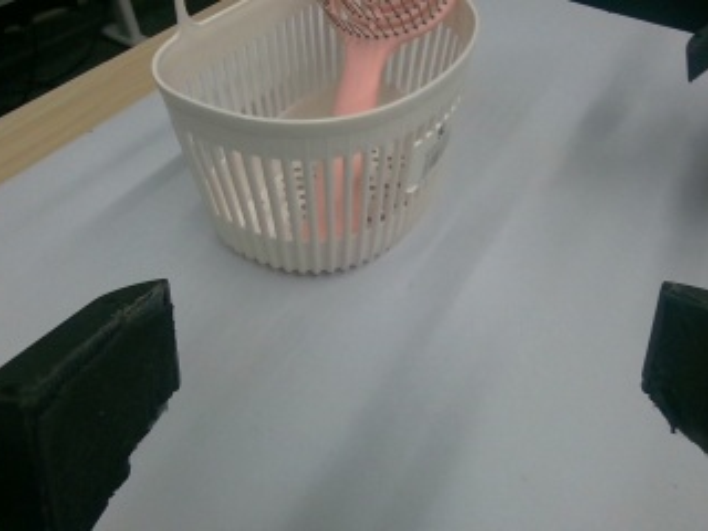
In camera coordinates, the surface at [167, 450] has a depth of 21 cm.
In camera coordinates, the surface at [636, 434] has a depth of 21 cm.
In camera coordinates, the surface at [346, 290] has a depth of 26 cm.
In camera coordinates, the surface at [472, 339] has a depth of 24 cm.
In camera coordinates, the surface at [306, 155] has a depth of 19 cm.
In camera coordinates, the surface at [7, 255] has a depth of 27 cm.
